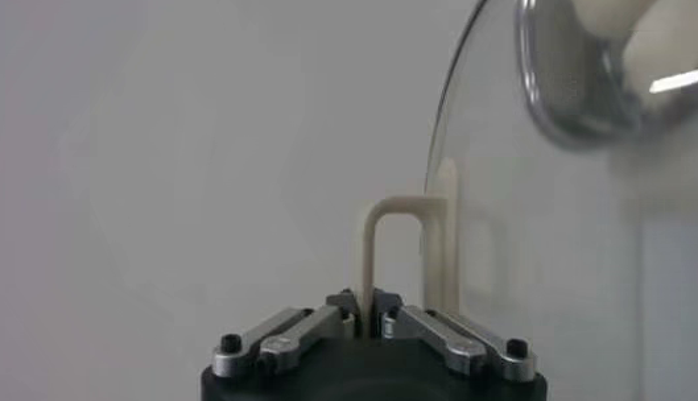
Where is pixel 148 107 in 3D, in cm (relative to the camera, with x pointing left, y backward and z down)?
(26.2, -56.0, -12.1)

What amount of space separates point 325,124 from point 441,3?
211mm

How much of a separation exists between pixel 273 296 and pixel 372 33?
356 millimetres

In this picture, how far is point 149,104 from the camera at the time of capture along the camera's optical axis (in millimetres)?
559

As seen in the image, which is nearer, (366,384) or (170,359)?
(366,384)

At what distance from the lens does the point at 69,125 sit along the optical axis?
22.41 inches

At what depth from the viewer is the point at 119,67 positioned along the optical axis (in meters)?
0.562

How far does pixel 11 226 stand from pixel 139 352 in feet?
0.808

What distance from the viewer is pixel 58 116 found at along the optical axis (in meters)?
0.570

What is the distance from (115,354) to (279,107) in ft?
1.276

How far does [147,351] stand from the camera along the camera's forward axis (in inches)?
22.29

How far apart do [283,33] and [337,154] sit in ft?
0.563

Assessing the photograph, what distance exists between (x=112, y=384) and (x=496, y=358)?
58.2 centimetres

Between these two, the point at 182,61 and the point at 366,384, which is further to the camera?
the point at 182,61

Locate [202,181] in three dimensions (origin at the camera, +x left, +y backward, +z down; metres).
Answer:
(0.190, -0.559, -0.025)

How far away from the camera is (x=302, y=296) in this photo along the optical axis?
55.1 centimetres

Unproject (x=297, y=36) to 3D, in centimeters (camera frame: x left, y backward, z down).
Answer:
(6.6, -55.2, -21.1)

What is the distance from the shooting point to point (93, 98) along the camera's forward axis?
1.860 feet

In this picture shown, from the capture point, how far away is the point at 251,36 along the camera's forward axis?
0.550 m

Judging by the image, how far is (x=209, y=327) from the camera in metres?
0.559

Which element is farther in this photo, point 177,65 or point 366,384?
point 177,65
